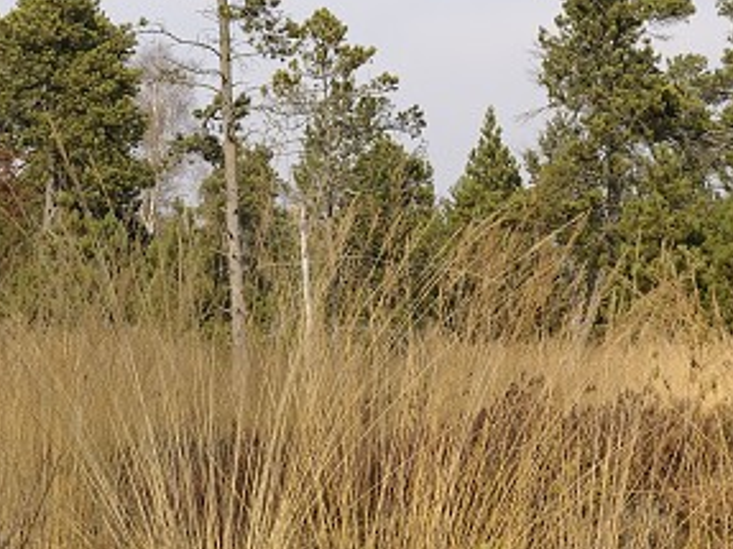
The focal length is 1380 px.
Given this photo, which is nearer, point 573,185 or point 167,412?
point 167,412

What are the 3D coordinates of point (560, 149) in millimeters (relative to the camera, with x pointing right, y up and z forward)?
(3844, 2508, 27594)

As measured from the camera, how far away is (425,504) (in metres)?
4.72

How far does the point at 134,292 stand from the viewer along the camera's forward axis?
5.55m

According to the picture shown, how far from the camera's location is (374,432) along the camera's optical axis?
16.6 ft

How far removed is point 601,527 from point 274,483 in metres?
1.15

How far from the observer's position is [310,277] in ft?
17.4

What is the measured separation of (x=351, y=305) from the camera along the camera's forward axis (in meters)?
5.37

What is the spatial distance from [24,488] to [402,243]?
1.93 meters

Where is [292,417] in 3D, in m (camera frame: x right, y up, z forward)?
(-0.27, -0.52, 5.08)

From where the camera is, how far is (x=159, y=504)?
470 cm

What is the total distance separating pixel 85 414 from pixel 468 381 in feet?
4.82

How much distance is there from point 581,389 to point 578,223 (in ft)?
2.34

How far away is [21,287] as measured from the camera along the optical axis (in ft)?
19.0

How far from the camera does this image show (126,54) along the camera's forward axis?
32.0 metres

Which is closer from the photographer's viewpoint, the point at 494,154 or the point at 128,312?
the point at 128,312

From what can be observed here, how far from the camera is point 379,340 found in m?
5.25

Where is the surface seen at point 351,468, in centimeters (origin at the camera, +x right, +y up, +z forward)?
(-6, -67, 487)

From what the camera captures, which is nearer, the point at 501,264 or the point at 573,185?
the point at 501,264

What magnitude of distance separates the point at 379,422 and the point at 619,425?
3.74ft

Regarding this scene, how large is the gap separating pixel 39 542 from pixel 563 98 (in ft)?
77.6
